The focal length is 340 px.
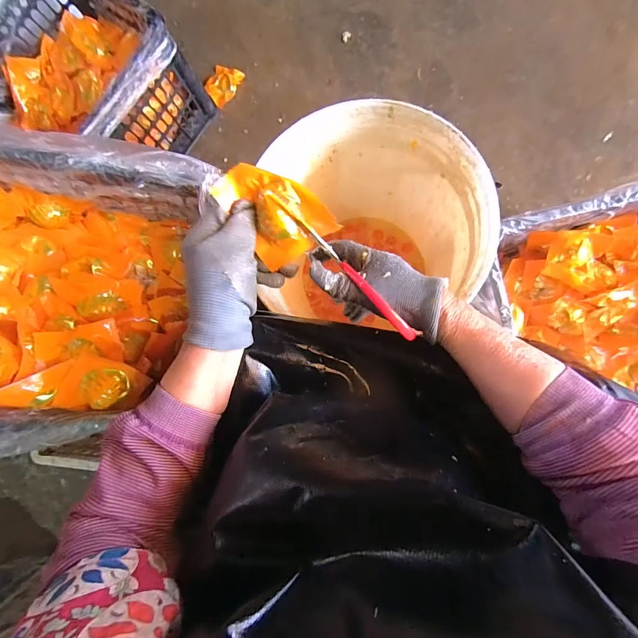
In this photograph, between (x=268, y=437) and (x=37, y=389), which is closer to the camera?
(x=268, y=437)

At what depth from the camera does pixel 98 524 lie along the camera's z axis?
25.1cm

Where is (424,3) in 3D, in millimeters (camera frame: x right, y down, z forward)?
(250, -746, 812)

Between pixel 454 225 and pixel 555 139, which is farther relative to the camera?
pixel 555 139

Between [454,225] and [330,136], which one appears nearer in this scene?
[330,136]

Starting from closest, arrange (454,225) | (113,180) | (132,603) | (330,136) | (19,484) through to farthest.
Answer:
(132,603) → (113,180) → (330,136) → (454,225) → (19,484)

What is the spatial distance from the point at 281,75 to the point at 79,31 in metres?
0.419

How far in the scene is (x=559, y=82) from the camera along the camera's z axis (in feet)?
2.464

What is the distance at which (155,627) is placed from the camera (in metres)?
0.183

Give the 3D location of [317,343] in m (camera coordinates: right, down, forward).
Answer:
(-0.002, 0.026, 0.362)

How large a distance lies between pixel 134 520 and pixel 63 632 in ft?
0.277

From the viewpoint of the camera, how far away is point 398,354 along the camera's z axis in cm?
36.3

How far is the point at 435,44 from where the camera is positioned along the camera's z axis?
2.613 feet

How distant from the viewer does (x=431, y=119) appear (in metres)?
0.408

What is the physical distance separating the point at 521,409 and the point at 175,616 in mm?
277

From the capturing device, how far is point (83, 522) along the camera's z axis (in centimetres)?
24.9

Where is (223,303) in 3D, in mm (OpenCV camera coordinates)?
(-81, -13, 290)

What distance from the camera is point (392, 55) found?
2.638ft

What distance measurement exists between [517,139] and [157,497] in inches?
36.92

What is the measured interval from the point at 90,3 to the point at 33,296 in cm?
71.6

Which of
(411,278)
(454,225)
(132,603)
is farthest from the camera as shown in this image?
(454,225)

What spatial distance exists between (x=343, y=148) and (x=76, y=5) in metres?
0.736

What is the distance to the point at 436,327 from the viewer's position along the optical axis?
29.9 centimetres
